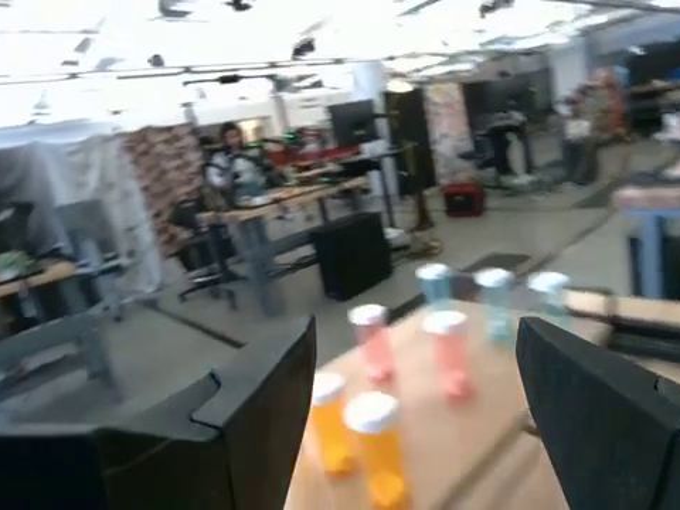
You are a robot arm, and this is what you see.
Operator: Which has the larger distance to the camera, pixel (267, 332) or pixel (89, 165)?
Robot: Pixel (89, 165)
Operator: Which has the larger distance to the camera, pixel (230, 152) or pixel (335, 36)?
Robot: Pixel (335, 36)
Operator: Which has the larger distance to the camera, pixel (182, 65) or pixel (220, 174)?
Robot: Pixel (182, 65)
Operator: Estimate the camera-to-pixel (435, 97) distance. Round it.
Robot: 5.3 metres
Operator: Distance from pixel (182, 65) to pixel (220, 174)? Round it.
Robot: 1.8 metres
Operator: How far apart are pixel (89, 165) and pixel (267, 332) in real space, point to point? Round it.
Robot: 2.4 metres
